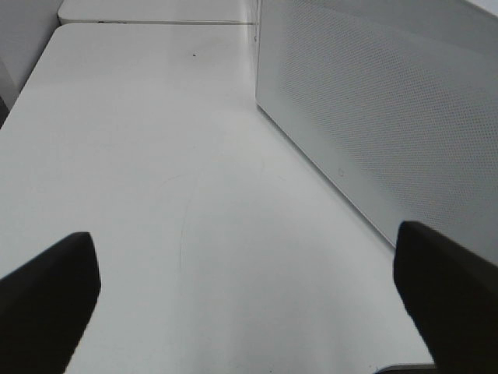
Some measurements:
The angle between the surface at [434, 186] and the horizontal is 89 deg.
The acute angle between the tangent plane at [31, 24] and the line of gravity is 0 deg.
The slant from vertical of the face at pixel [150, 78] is 90 deg.
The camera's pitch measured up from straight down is 39 deg.
